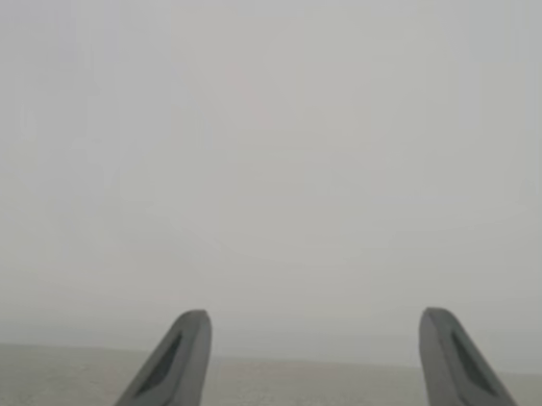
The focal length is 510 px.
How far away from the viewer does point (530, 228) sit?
511mm

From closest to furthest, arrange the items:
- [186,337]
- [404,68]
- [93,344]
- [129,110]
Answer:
[186,337], [404,68], [129,110], [93,344]

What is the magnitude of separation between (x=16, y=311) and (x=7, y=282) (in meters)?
0.043

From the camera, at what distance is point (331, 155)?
0.538 meters

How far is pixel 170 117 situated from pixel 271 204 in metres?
0.142

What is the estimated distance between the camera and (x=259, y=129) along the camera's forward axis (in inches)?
21.60

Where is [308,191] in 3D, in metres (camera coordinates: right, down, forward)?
(0.040, -0.012, 0.556)

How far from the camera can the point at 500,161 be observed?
0.500 metres

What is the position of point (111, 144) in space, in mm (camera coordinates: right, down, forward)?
(-177, -64, 594)

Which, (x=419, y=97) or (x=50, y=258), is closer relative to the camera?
(x=419, y=97)

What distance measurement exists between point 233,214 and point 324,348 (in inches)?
7.60

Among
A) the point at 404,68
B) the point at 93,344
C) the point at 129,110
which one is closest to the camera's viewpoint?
the point at 404,68

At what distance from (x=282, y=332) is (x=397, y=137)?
10.53 inches

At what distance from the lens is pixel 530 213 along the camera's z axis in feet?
1.663

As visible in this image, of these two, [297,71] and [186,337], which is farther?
[297,71]

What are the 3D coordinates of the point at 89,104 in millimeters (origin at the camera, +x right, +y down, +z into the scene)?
(-197, -106, 586)

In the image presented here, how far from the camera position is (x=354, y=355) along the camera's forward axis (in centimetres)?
60.1

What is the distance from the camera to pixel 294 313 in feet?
1.985

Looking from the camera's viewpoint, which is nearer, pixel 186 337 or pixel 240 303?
pixel 186 337

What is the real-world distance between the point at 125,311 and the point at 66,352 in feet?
0.478

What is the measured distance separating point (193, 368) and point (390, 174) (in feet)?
1.500

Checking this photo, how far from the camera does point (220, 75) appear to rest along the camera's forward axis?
541 mm

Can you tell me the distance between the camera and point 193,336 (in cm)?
10.1
